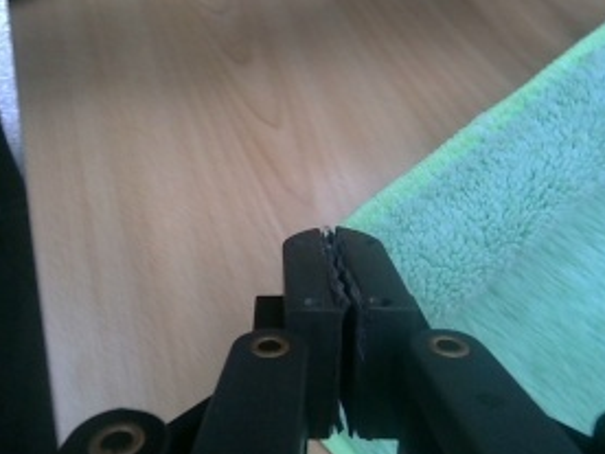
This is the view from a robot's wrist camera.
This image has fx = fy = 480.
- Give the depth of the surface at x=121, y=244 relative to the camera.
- 0.168 m.
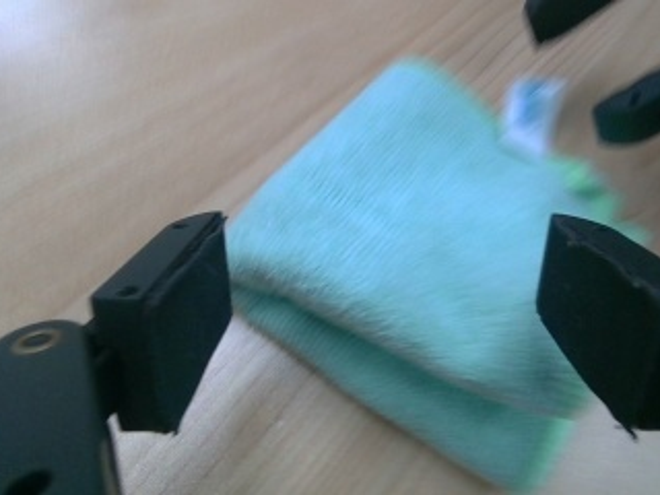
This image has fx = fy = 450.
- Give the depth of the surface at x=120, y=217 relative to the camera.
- 0.165 m.
